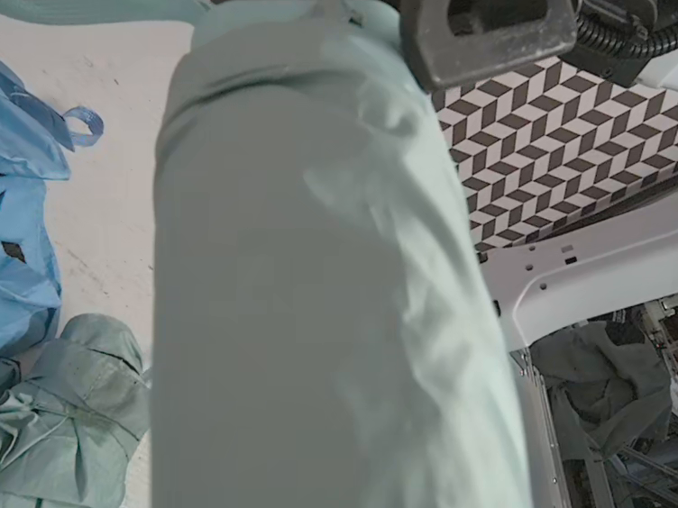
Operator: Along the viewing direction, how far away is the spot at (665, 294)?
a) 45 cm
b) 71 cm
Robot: a
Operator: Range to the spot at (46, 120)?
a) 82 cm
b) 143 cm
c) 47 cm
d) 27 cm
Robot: d
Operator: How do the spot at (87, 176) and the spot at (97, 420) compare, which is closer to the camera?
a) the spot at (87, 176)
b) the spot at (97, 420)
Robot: b
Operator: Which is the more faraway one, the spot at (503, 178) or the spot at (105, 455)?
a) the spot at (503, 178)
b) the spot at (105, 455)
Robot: a
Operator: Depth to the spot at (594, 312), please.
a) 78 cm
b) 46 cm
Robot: b
